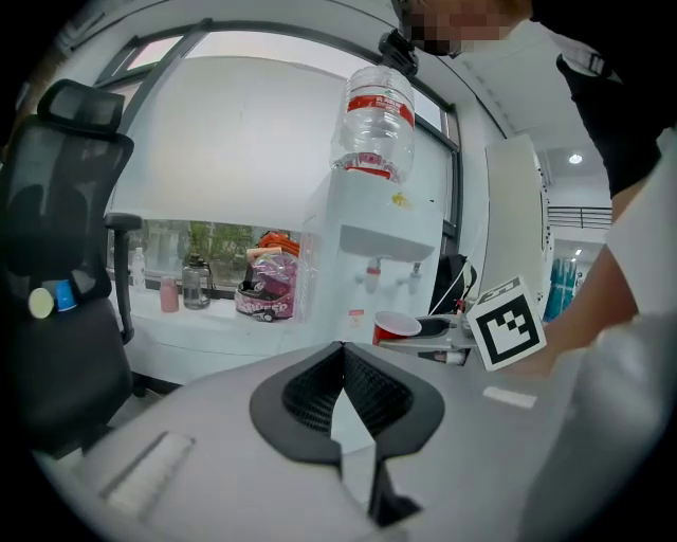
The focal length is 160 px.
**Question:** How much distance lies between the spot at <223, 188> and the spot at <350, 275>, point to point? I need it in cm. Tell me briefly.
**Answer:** I get 83 centimetres.

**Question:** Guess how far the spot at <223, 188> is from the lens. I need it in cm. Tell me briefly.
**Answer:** I'd estimate 66 centimetres.

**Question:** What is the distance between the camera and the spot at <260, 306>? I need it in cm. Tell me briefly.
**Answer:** Estimated at 52 centimetres.

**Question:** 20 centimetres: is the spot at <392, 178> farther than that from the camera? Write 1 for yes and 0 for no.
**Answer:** 1

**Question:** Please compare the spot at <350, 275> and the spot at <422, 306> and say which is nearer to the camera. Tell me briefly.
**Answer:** Should be the spot at <350, 275>.

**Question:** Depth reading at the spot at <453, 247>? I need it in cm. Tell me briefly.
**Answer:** Looks like 117 centimetres.

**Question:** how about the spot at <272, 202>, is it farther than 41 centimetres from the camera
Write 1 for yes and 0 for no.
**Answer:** 1

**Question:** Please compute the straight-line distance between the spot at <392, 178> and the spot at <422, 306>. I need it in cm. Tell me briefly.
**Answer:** My estimate is 33 centimetres.

